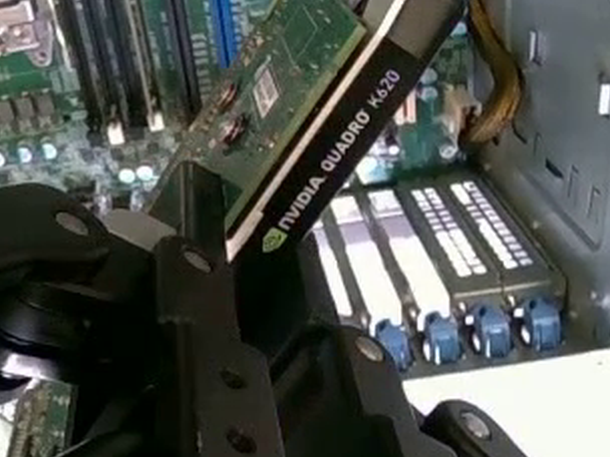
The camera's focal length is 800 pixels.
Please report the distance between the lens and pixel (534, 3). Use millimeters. 334 mm.
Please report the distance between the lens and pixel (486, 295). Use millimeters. 336 mm.
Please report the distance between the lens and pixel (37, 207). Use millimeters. 106 mm.
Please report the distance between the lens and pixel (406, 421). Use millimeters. 102 mm.
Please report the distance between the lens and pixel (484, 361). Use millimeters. 314 mm.
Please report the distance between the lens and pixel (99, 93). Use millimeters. 375 mm.
